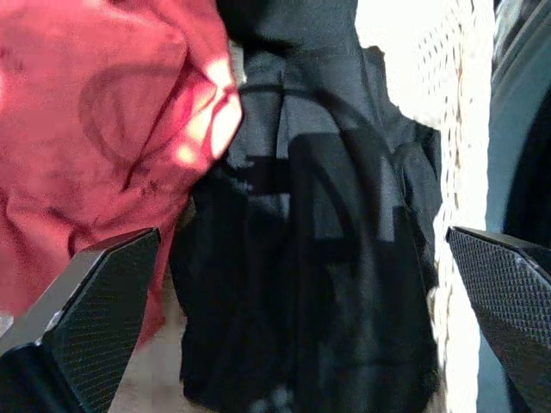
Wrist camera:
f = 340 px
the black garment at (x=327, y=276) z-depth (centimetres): 19.0
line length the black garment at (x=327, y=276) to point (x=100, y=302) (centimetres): 13.7
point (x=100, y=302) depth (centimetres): 7.2
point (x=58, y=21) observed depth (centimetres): 15.6
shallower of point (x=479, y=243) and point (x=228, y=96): point (x=479, y=243)
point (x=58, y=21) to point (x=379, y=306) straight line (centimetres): 21.7
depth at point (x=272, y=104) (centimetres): 19.8
